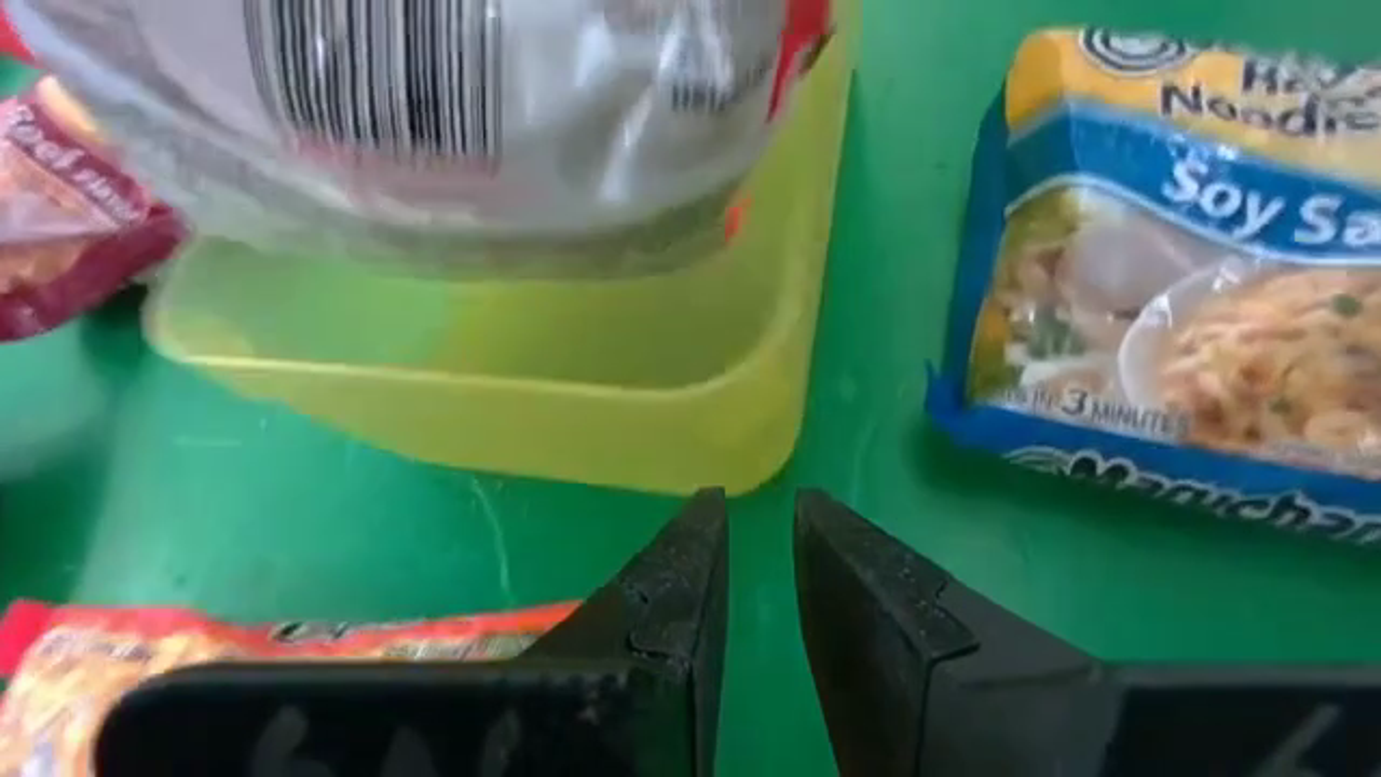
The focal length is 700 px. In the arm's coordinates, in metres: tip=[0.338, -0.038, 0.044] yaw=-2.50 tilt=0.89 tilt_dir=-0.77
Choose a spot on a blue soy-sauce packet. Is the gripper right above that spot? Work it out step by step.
Blue soy-sauce packet: pixel (1187, 281)
Spot straight below the gripper: (787, 595)
Error right in the picture ≈ 0.083 m
Error up in the picture ≈ 0.047 m
Picture right, in the arm's axes = (cos(yaw), sin(yaw)) = (cos(-2.50), sin(-2.50)) = (-0.801, -0.598)
Picture up, in the arm's axes = (-sin(yaw), cos(yaw)) = (0.598, -0.801)
Move = error right × picture right + error up × picture up = 0.083 × (-0.801, -0.598) + 0.047 × (0.598, -0.801) = (-0.038, -0.087) m
New position = tip + move = (0.338, -0.038) + (-0.038, -0.087) = (0.300, -0.125) m
Length of the move = √((-0.038)² + (-0.087)²) = 0.095 m
Lined up (within 0.02 m)? 0.095 ≥ 0.02, so no
